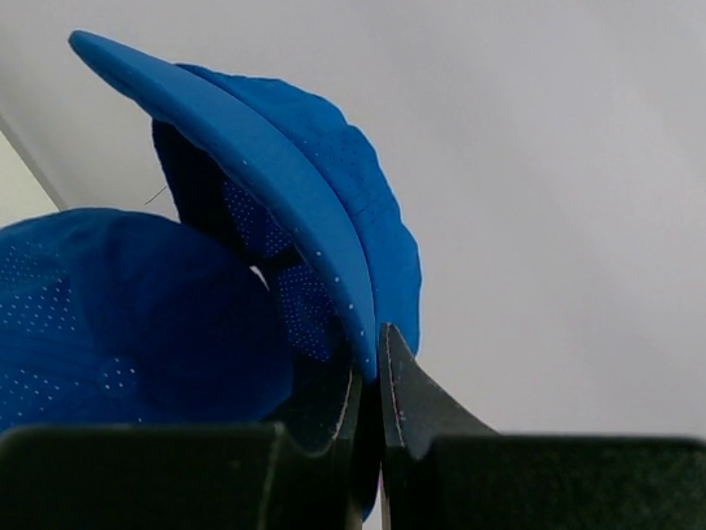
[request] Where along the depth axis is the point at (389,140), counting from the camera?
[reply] 0.469 m
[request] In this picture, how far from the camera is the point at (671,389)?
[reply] 0.448 m
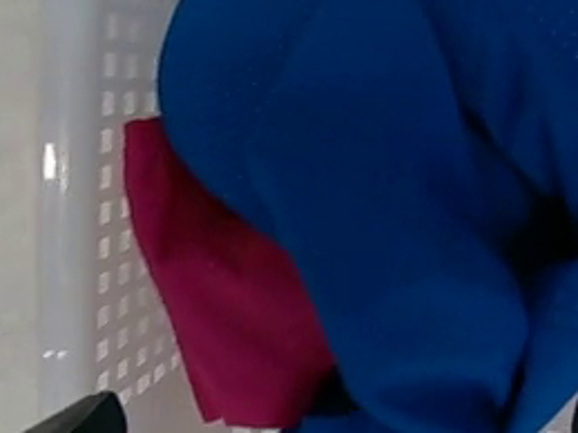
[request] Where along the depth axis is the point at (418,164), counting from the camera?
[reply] 0.207 m
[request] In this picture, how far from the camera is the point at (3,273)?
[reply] 0.355 m
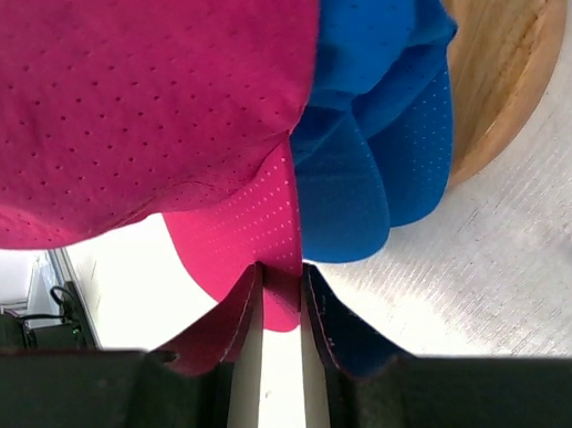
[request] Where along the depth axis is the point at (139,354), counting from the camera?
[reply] 0.035 m
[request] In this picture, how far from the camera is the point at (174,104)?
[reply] 0.078 m
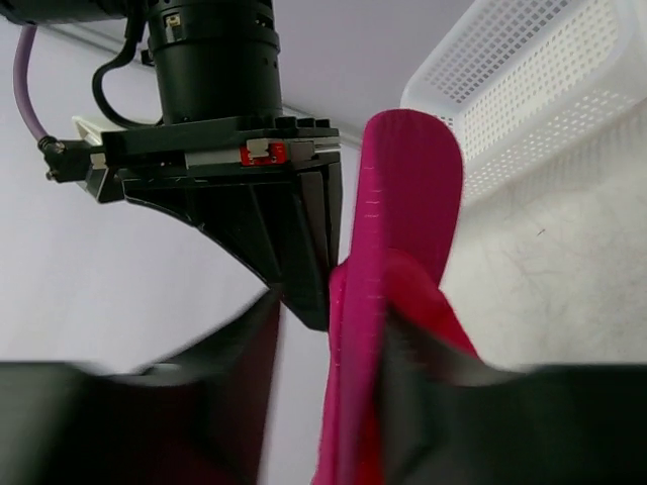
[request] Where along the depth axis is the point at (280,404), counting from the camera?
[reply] 0.584 m
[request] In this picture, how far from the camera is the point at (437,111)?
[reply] 0.685 m
